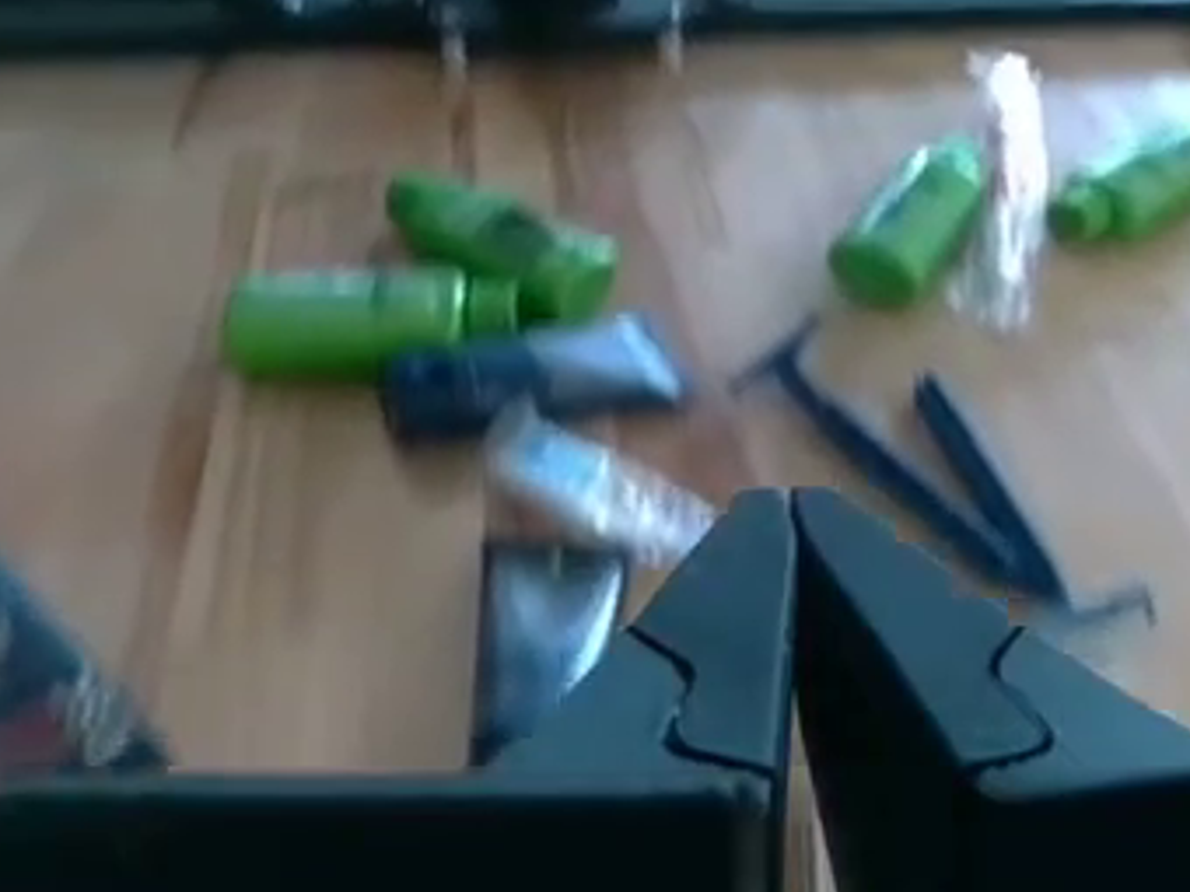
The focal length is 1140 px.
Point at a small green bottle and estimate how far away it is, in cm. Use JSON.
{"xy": [894, 250], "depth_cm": 42.2}
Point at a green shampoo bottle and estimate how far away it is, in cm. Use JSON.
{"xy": [474, 229], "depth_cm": 42.0}
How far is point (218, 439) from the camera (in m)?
0.368
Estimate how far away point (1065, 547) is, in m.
0.352
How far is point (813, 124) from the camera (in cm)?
53.0
